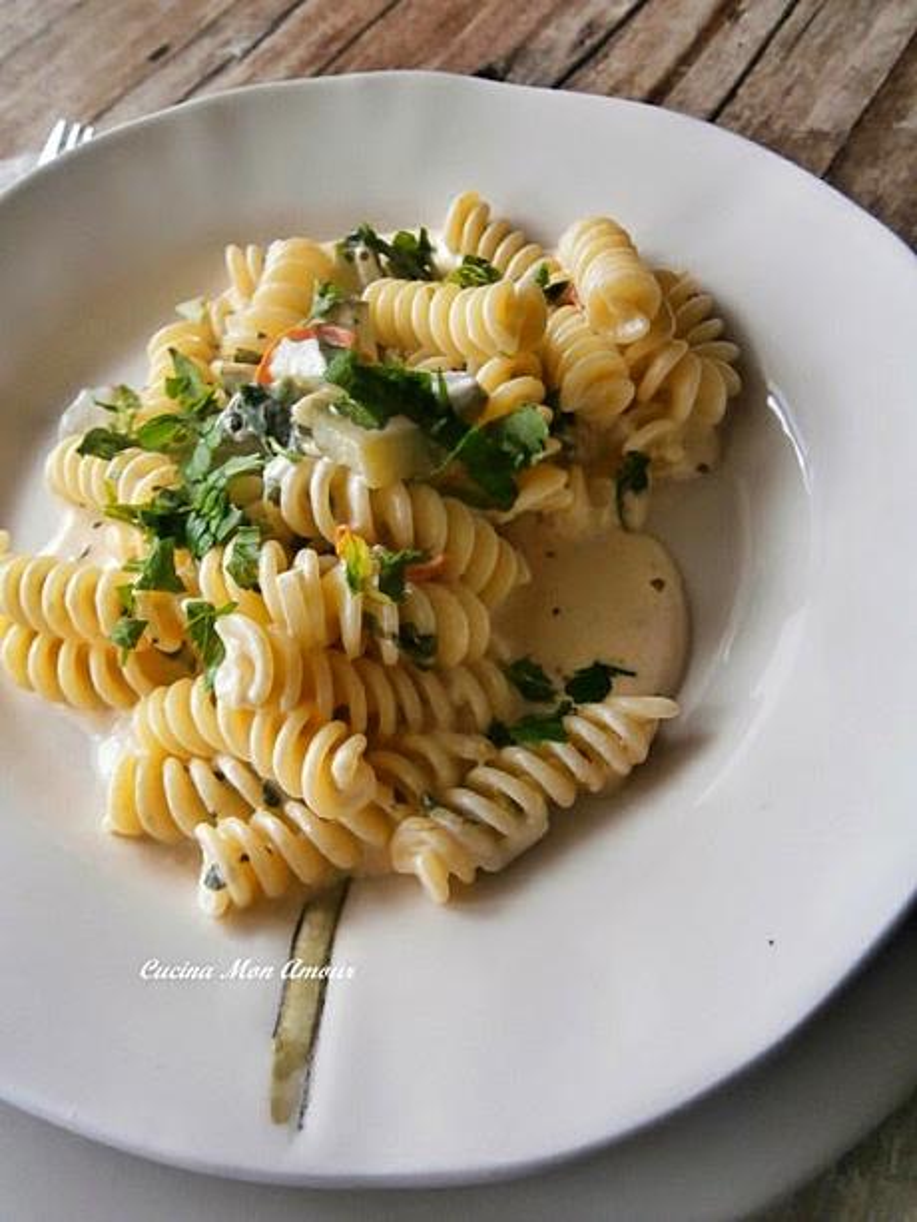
The estimate for the length of the spiral pasta piece at [353, 682] is 47mm.
